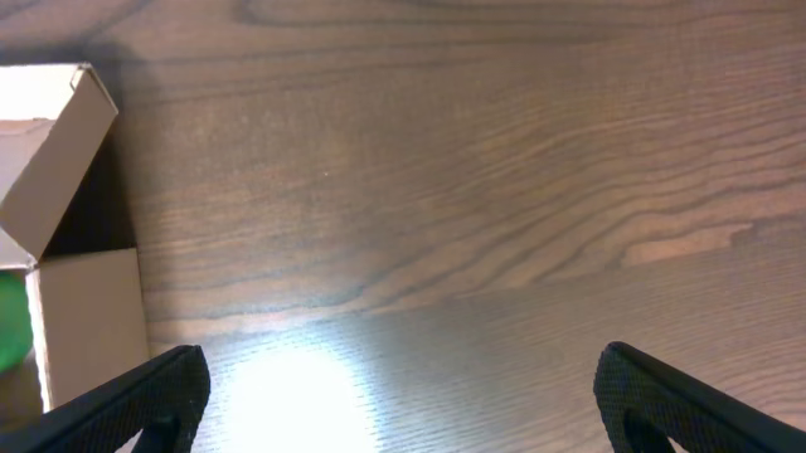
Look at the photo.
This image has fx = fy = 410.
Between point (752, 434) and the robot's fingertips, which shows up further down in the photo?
point (752, 434)
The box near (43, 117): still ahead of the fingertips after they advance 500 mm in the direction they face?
no
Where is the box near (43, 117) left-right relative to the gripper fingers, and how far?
left 272 mm
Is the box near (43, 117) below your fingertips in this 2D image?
no
